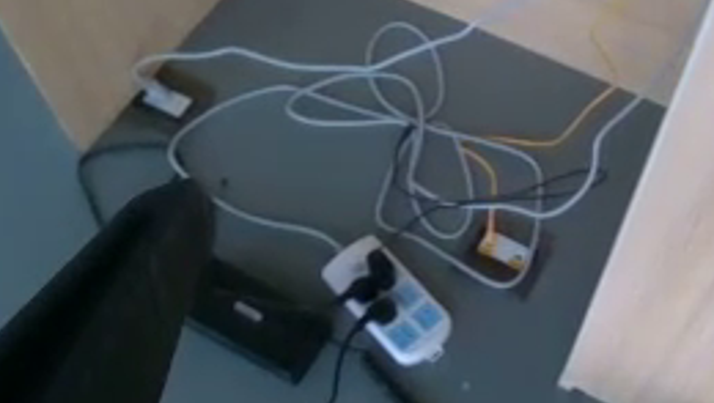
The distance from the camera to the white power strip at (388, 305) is 1043 millimeters.
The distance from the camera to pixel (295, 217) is 1121 millimeters.
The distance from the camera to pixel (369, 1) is 1266 millimeters.
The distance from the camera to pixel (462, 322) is 1049 millimeters.
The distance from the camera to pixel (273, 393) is 1029 millimeters.
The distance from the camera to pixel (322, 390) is 1025 millimeters.
